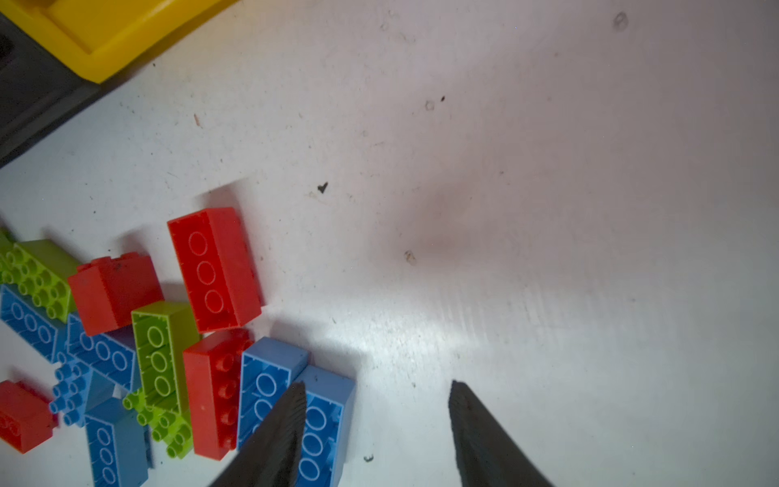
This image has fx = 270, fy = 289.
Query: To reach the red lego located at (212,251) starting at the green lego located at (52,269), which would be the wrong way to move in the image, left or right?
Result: Left.
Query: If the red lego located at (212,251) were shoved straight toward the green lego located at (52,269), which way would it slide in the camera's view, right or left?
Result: Left.
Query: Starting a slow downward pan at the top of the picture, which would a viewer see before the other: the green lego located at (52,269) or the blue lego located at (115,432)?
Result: The green lego.
